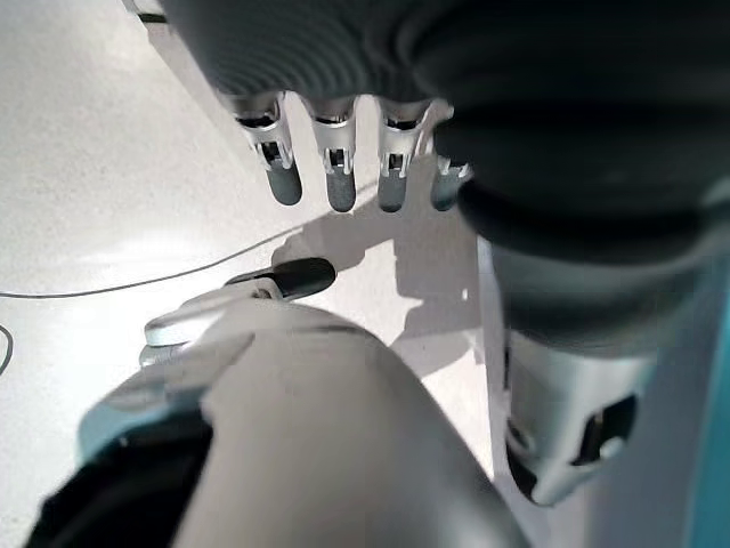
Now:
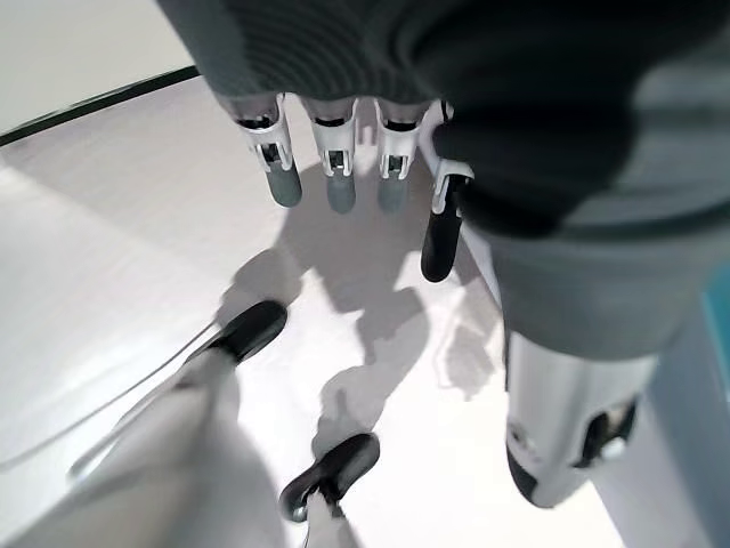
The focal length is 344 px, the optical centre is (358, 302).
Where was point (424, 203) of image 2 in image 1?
hidden
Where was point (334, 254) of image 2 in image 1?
[417, 237]
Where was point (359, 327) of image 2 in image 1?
[410, 314]
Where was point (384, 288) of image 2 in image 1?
[449, 289]
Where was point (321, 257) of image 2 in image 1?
[403, 235]
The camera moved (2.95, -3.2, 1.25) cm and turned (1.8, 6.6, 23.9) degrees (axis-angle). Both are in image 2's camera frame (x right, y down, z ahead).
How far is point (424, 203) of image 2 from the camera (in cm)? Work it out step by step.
In image 1: hidden, so can't triangulate
Estimated depth ≈ 73.5 cm
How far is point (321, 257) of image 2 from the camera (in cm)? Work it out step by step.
In image 1: (403, 235)
Lens distortion: small
With the camera's turn undone = (403, 235) rotated by (-1.8, -6.6, -23.9) degrees = (336, 242)
Shift in x = 336 - 321 = 15 px
Pixels from centre = 336 - 358 = -22 px
Depth = (focal length · move right - pixels from centre · move ahead) / shift = (344 · 2.95 - (-22) · 1.25) / 15 = (1014.8 - (-27.5)) / 15 = 1042.3 / 15 = 69.5 cm
